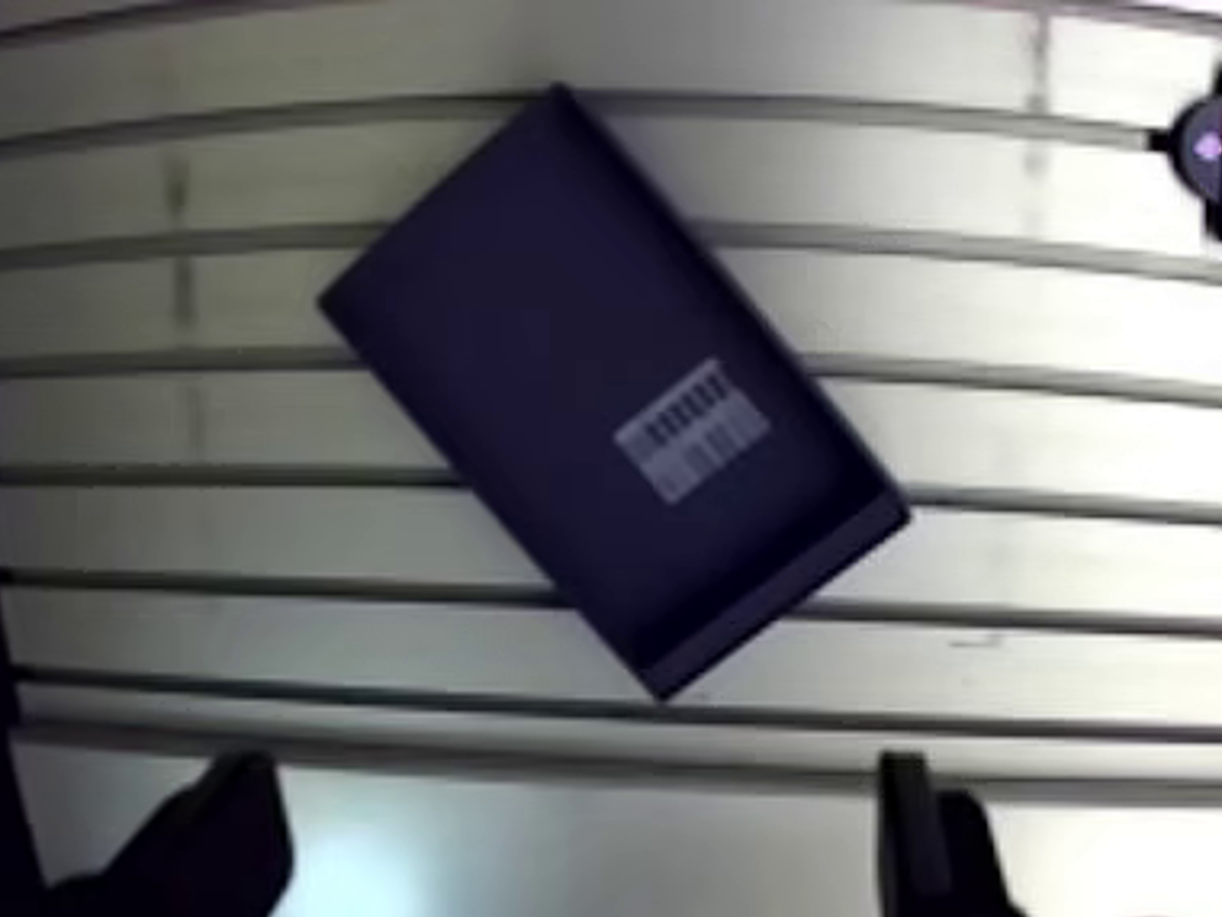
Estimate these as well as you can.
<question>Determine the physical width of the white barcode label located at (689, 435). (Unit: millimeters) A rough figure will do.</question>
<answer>48mm</answer>
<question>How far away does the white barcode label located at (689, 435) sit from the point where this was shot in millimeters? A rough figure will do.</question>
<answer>474mm</answer>
